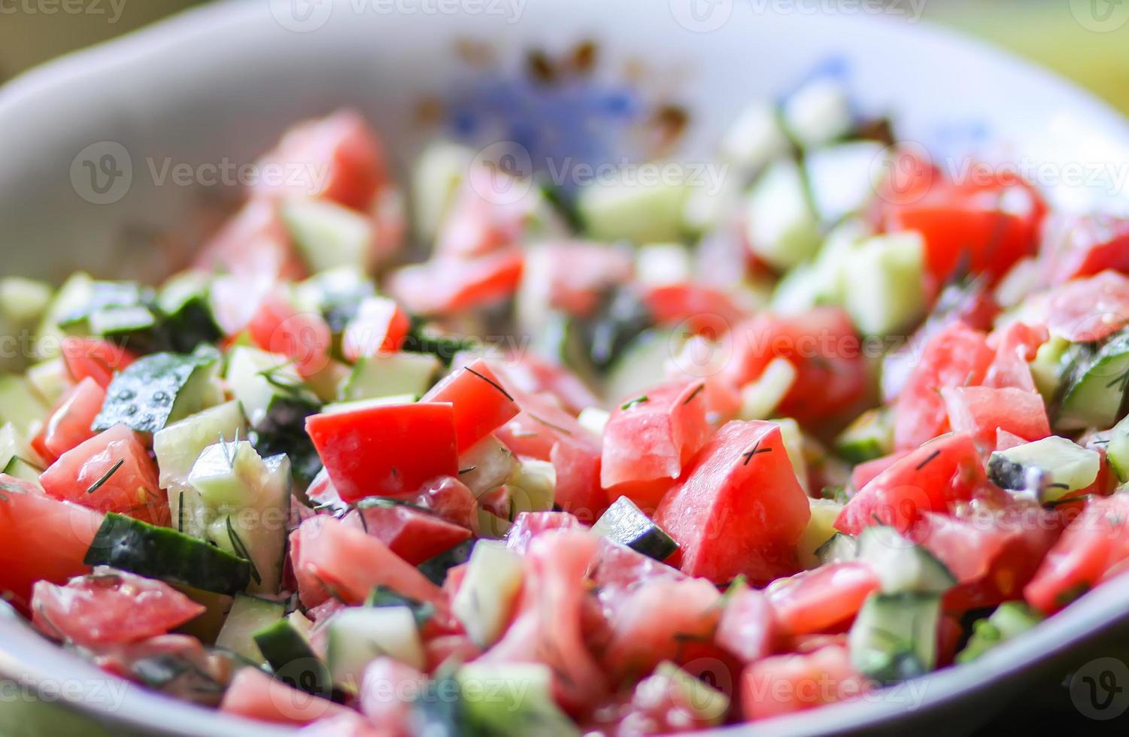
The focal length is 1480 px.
The distance of the green cucumber piece at (x=166, y=556) from the red tomato piece at (x=108, y=608) is about 1.4cm.
In this image, the depth of the red tomato piece at (x=108, y=608) is roughly 23.1cm.
The green cucumber piece at (x=166, y=556) sits 24.1cm from the camera.
